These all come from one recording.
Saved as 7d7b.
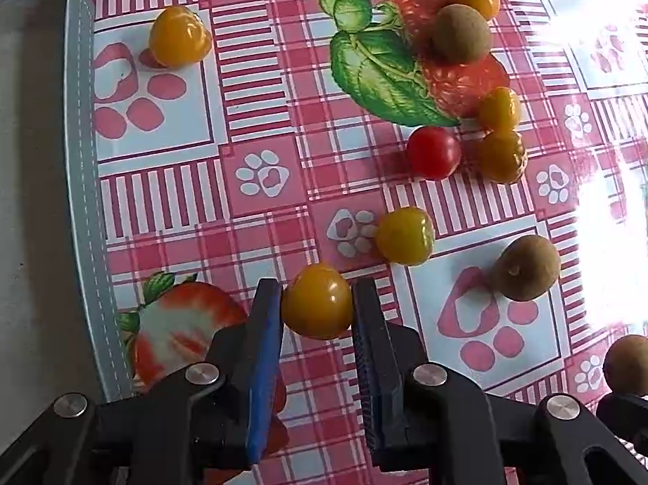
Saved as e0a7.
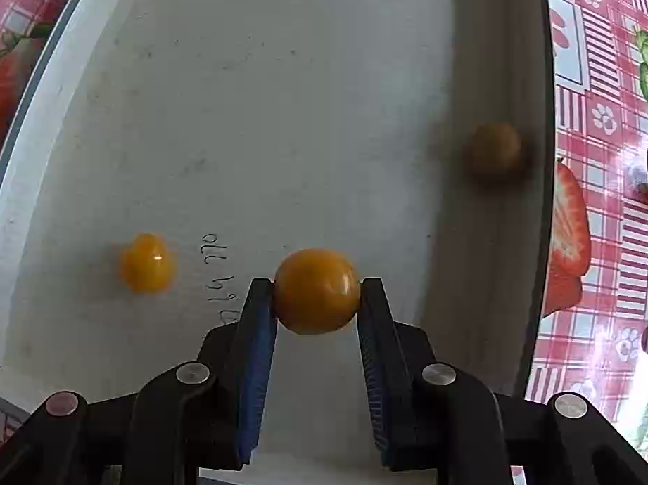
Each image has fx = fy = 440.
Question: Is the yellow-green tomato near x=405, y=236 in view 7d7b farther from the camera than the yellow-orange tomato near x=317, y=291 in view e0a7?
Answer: Yep.

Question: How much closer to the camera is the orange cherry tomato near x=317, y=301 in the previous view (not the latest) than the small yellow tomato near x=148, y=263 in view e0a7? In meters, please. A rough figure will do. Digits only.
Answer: 0.03

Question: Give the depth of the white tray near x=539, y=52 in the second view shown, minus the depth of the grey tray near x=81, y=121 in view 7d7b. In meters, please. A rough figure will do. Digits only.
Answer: 0.03

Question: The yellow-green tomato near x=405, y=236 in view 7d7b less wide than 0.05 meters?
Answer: Yep.

